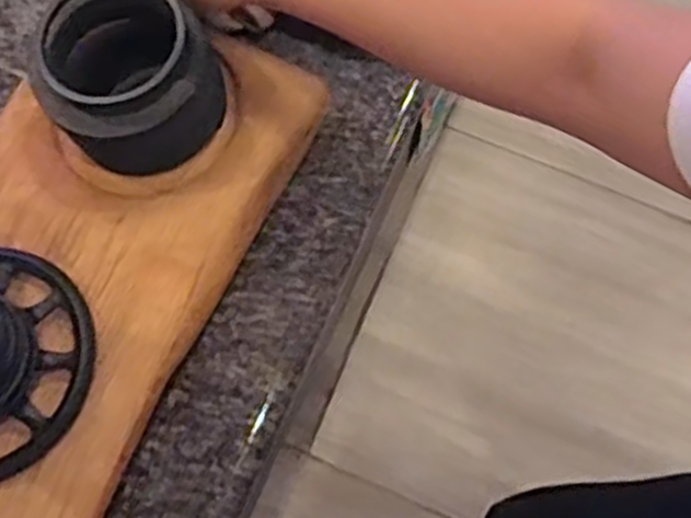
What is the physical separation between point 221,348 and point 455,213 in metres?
1.016

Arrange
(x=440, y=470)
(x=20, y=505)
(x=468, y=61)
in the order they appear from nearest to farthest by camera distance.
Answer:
(x=468, y=61)
(x=20, y=505)
(x=440, y=470)

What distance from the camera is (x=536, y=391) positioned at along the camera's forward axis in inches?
58.76

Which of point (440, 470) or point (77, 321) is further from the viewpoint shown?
point (440, 470)

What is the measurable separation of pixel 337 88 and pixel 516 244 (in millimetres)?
970

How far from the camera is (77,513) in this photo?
0.513 metres

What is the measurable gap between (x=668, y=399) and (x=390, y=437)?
46.6 centimetres

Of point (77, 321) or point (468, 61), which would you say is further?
point (77, 321)

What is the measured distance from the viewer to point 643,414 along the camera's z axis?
146.5cm

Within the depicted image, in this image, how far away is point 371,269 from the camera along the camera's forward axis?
150.9 centimetres

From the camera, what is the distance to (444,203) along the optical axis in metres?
1.548

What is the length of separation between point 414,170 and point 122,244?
102.3cm

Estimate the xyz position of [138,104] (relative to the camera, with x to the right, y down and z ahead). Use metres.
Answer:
(-0.124, -0.093, 0.509)

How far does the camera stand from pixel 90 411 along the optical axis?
52.1cm

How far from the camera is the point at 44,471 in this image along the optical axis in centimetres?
51.2

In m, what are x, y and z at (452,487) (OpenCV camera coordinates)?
(0.172, 0.358, 1.446)

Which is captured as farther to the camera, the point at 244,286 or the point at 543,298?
the point at 543,298

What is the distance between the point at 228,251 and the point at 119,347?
0.087 meters

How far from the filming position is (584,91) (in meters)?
0.399

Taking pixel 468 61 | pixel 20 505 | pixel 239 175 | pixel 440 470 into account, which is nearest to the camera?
pixel 468 61

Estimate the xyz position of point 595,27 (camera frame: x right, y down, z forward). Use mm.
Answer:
(117, -109, 392)

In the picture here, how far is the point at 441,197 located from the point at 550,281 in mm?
241

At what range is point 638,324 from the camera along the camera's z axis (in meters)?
1.509
